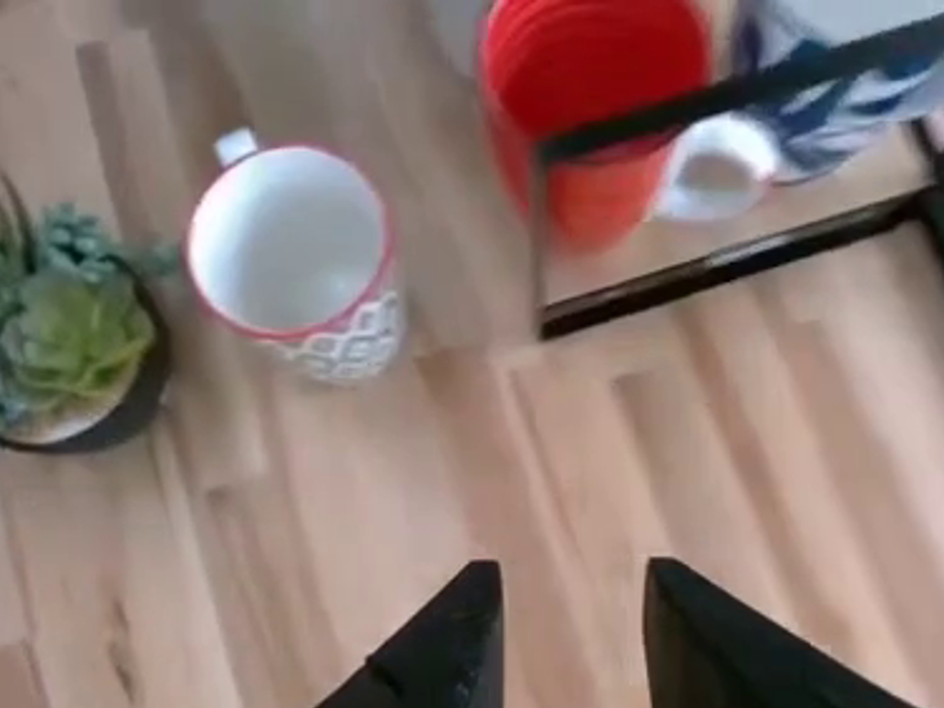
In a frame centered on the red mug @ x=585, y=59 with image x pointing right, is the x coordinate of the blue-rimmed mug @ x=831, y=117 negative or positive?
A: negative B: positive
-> B
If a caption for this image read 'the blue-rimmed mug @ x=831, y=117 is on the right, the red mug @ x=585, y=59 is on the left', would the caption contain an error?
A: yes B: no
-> B
